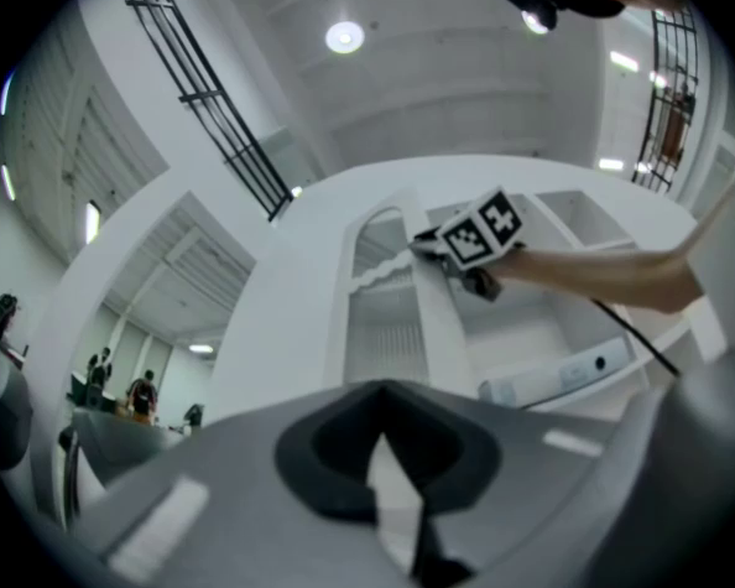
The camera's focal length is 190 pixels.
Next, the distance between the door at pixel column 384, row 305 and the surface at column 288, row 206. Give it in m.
2.18 metres.

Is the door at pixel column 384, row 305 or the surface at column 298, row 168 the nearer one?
The door at pixel column 384, row 305.

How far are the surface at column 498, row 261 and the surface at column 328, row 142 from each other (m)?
4.64 metres.

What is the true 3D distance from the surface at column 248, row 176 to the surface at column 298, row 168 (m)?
2.18 metres.

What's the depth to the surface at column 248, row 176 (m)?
1.74 metres.

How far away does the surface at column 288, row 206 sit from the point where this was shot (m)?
2.04 metres.

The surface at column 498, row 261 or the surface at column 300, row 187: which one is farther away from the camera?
The surface at column 300, row 187.

